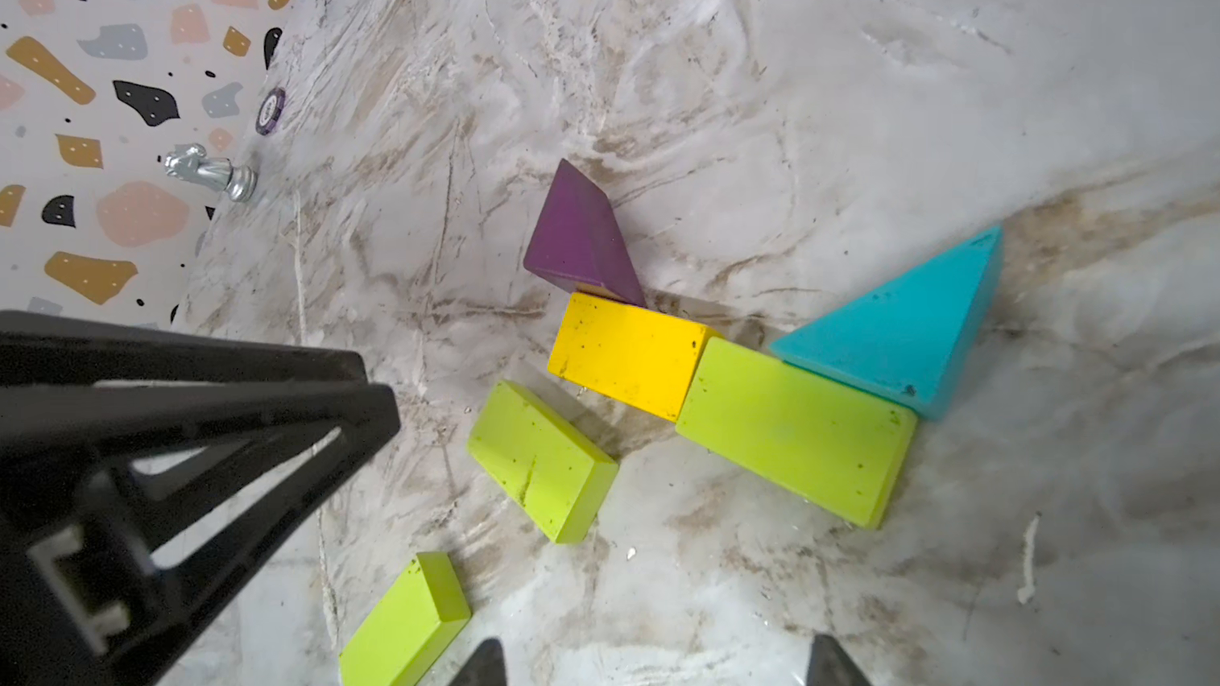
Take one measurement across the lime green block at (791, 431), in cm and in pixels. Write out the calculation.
True size ≈ 6.0 cm
Opposite edges: (688, 393), (898, 472)
Size in the image = √((898 - 688)² + (472 - 393)²) = 224 px
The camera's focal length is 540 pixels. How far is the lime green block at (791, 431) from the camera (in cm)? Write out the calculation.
Depth = focal length · true size / size in the image = 540 · 6.0 / 224 = 14.5 cm
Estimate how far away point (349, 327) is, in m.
0.308
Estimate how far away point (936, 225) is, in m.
0.152
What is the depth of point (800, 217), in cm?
17.5
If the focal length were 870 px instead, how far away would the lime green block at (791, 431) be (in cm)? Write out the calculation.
Depth = focal length · true size / size in the image = 870 · 6.0 / 224 = 23.3 cm
